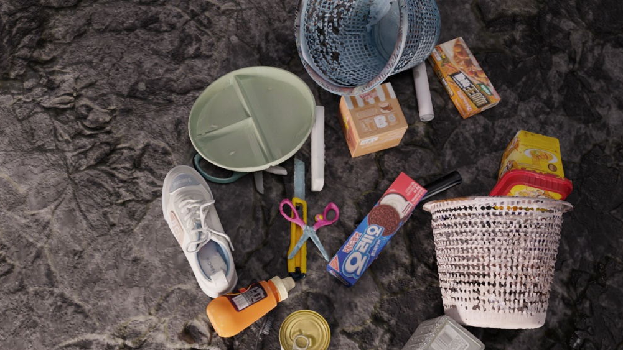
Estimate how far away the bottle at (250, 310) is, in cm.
92.6
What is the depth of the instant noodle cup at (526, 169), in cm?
100.5
